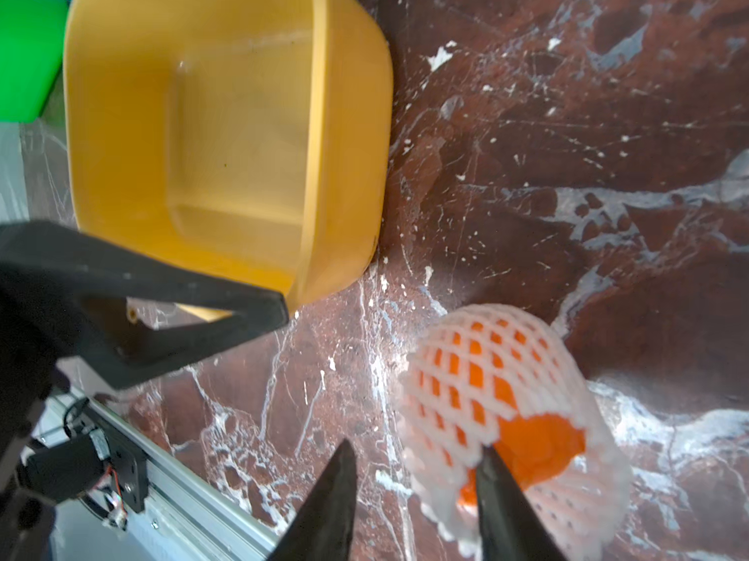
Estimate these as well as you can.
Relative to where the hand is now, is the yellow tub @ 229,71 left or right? left
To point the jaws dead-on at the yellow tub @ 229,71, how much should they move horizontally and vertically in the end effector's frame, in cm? left 13.1 cm / up 9.6 cm
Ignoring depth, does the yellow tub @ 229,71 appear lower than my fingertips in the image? no
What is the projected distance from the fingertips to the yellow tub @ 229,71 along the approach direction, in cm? 20.4 cm
